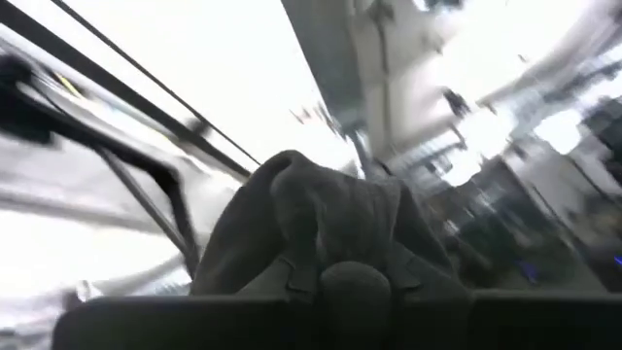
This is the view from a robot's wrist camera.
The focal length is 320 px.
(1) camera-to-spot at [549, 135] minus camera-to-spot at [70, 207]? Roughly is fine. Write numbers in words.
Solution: Two hundred eight centimetres
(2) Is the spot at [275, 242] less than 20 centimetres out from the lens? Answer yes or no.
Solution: Yes
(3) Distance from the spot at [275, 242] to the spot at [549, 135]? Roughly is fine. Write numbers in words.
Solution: Six hundred thirty-nine centimetres
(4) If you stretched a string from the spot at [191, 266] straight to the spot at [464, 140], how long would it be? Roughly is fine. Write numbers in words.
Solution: Five hundred ninety-two centimetres
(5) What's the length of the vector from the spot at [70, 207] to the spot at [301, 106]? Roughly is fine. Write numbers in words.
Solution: Two hundred forty-nine centimetres
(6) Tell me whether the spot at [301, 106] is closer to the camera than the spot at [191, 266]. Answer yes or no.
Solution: No
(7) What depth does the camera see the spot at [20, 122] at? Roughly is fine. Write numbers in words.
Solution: Fifty-four centimetres
